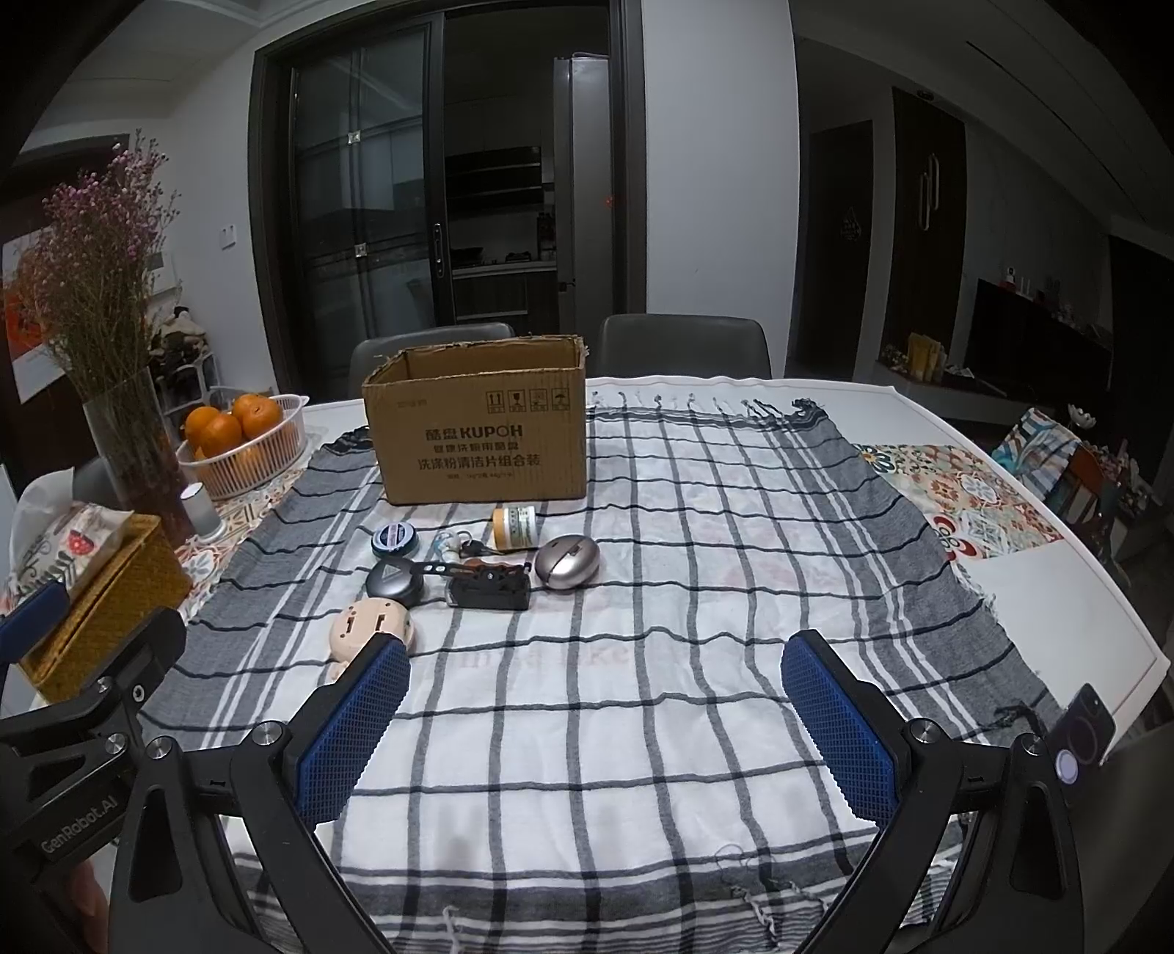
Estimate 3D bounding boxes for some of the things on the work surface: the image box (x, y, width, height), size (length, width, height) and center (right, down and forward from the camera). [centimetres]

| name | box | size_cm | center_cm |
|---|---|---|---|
| silver computer mouse | [533, 534, 67, 55] | [5.5, 4.0, 3.0] | [-1.7, 7.6, 38.0] |

